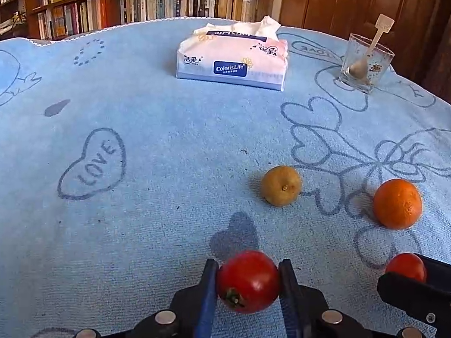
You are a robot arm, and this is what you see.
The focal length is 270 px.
### Suppose someone pokes the light blue cloth at (77, 182) so it slides left in the picture; does it go away from the centre or toward the centre of the frame?
Away from the centre

### Looking from the bottom of the picture upward, is the small brown fruit at (281, 184) seen later than the red tomato at (248, 281)?
Yes

